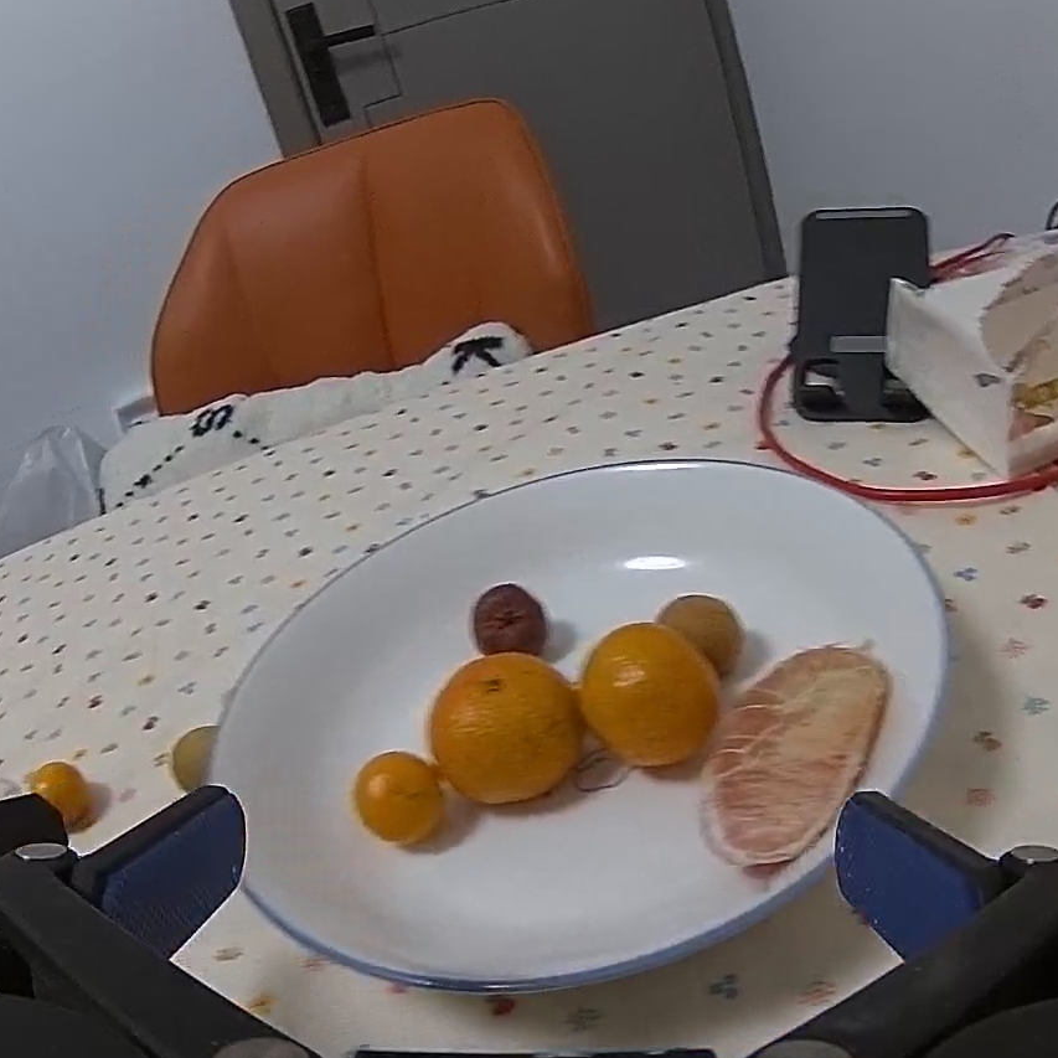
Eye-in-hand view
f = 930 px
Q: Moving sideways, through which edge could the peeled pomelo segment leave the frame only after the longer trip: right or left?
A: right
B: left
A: B
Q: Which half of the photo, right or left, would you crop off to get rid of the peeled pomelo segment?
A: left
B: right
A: B
